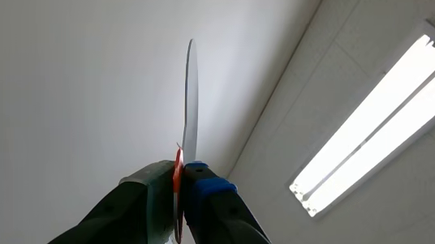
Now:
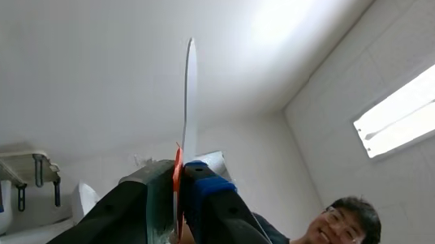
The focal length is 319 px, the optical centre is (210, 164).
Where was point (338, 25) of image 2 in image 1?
[253, 104]
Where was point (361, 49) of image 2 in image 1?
[278, 121]
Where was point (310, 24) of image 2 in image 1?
[228, 106]
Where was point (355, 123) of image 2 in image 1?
[291, 187]
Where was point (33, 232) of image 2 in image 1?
out of view
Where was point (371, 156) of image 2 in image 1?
[312, 215]
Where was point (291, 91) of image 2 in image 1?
[226, 166]
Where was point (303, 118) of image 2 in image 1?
[243, 190]
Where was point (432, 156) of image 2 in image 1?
[363, 206]
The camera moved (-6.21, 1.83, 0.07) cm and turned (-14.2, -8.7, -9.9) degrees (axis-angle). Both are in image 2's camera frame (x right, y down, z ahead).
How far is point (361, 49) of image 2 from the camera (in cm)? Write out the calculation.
Same point in image 1: (278, 121)
Lens distortion: small
Corrected for the turn = (278, 121) rotated by (14.2, 8.7, 9.9) degrees = (352, 51)
Shift in x = 352 - 361 = -9 px, too small to triangulate
Depth by eye ≈ 181.1 cm
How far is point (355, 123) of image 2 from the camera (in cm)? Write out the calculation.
Same point in image 1: (291, 187)
Lens distortion: small
Corrected for the turn = (291, 187) rotated by (14.2, 8.7, 9.9) degrees = (347, 126)
Shift in x = 347 - 355 = -8 px, too small to triangulate
Depth by eye ≈ 201.2 cm
